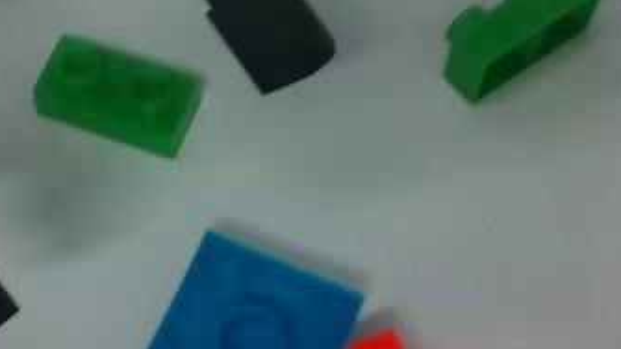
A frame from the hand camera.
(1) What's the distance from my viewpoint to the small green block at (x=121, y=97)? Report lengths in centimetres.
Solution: Its depth is about 22.6 centimetres.
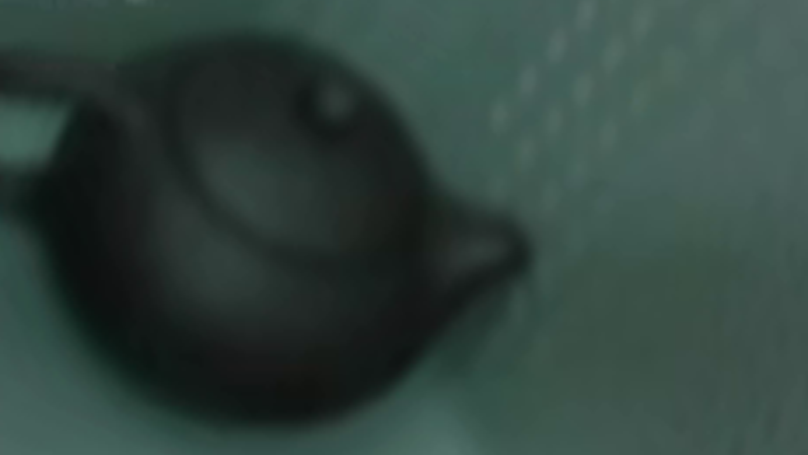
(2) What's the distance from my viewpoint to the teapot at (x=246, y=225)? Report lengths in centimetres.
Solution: Its depth is about 37.9 centimetres.
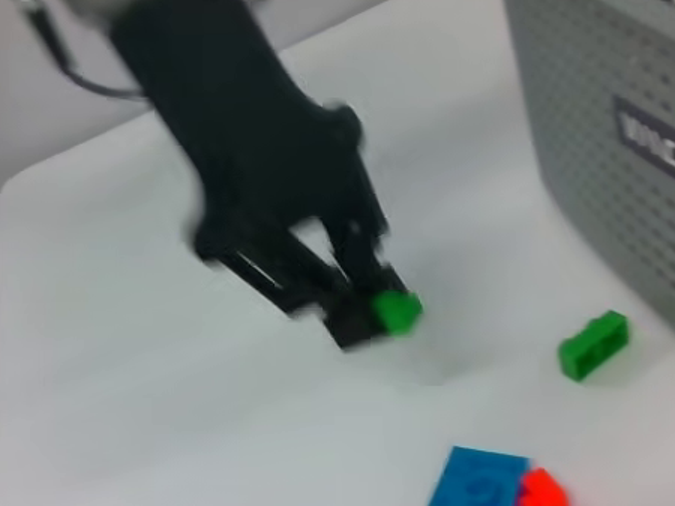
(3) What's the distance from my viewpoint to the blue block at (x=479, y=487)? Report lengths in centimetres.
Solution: Its depth is about 35.7 centimetres.
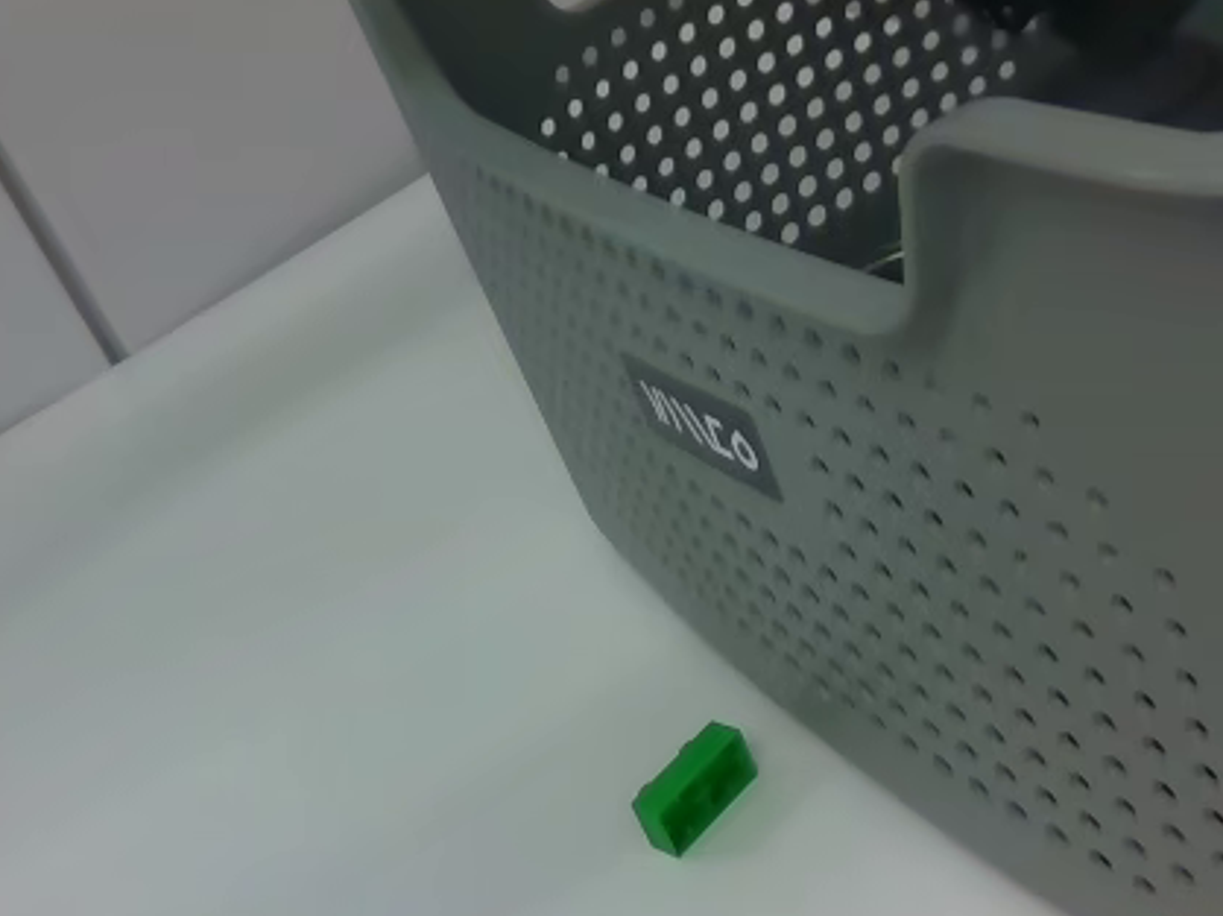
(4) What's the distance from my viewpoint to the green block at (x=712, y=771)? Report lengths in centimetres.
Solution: Its depth is about 42.4 centimetres.
